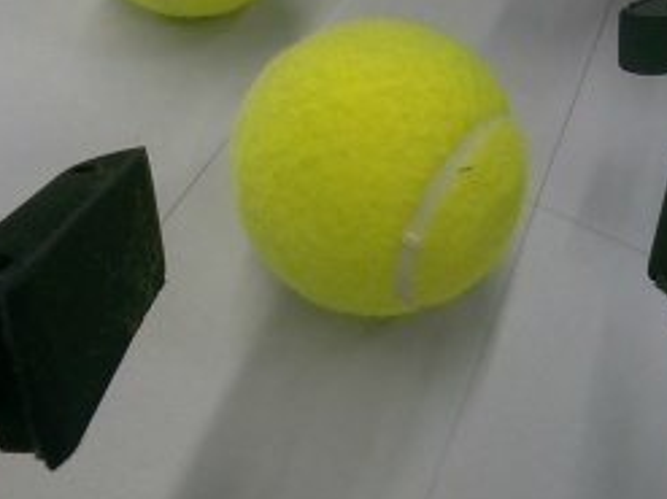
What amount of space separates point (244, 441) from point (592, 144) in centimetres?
14.4

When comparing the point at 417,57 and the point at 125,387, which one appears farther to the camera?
the point at 125,387

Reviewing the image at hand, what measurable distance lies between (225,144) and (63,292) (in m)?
0.109

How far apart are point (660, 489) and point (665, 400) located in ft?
0.076

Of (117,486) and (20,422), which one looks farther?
(117,486)

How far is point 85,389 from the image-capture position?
0.079 meters

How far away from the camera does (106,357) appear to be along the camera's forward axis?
85 millimetres

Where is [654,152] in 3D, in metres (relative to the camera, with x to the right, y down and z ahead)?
(0.110, -0.033, 0.191)

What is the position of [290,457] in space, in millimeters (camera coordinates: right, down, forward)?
(-10, 47, 136)

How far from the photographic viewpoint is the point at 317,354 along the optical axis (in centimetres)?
14.8

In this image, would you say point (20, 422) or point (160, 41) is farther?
point (160, 41)

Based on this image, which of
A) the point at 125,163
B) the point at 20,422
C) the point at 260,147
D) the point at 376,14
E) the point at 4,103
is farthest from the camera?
the point at 376,14

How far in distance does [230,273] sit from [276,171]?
0.170 feet

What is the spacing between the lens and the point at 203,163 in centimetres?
17.2

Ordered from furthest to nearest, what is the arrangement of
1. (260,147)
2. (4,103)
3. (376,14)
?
(376,14)
(4,103)
(260,147)

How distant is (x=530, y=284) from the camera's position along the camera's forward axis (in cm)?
16.3

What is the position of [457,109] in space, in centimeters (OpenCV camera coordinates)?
(2.3, -2.6, 10.8)

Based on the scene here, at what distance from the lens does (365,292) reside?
0.119m

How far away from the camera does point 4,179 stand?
0.163 m

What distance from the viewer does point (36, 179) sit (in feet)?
0.539

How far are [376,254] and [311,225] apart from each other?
0.044 ft

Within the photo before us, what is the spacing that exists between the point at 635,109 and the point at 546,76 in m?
0.034

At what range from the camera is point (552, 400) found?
148mm
